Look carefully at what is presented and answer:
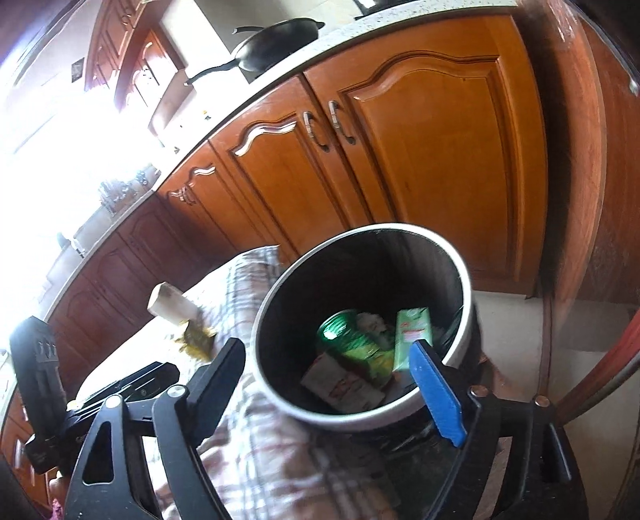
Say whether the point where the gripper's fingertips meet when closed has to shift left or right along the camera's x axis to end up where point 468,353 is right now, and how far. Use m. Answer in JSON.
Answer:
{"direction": "right", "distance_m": 0.099}

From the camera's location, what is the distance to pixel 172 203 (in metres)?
1.218

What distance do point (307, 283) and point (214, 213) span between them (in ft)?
3.178

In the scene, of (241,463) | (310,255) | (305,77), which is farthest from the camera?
(305,77)

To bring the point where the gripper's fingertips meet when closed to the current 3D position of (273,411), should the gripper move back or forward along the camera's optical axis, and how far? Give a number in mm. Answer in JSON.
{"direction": "forward", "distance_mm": 51}

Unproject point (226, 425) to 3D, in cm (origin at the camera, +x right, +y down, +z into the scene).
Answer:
(-9.6, 14.5, 19.2)

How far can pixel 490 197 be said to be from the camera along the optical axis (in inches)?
16.67

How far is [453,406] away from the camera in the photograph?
0.065 meters

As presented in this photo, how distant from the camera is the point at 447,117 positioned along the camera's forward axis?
0.352m

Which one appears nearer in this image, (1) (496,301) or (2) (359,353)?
(2) (359,353)

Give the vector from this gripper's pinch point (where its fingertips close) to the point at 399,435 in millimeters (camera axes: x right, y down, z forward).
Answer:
(51, 78, 13)

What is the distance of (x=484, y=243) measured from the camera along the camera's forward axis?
1.688 feet

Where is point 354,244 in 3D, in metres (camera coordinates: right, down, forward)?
(0.033, -0.034, 0.279)

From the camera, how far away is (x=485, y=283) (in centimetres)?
60.3

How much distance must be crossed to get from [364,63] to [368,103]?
0.296 feet

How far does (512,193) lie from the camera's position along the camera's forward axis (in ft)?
1.262

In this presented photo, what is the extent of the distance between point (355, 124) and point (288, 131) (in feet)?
0.601

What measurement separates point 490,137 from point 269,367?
0.508 metres

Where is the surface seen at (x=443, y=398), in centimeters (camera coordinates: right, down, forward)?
(4.2, 4.5, 7.3)

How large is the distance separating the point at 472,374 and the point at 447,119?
17.06 inches

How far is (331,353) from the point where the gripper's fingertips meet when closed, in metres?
0.120

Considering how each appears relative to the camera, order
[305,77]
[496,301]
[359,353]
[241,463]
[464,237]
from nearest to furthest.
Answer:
[241,463]
[359,353]
[305,77]
[464,237]
[496,301]

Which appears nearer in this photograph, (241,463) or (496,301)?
(241,463)

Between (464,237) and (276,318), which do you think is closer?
(276,318)

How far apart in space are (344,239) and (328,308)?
0.286 ft

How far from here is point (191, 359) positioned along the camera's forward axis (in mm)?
290

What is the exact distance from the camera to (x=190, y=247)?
149.1cm
